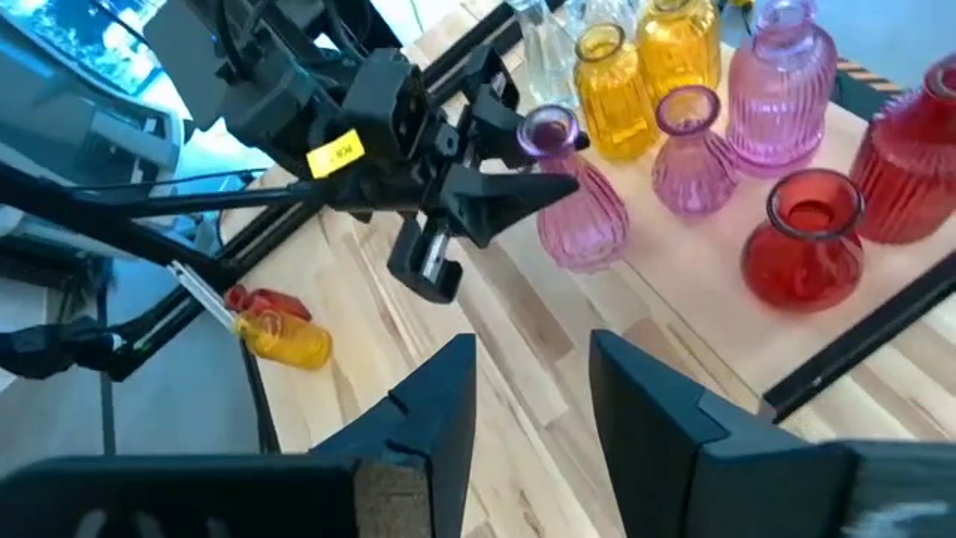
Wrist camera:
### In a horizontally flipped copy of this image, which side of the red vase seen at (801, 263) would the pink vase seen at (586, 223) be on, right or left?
right

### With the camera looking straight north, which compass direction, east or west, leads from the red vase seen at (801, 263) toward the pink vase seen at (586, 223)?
west

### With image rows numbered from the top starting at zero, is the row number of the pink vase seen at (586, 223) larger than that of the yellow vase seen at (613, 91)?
yes

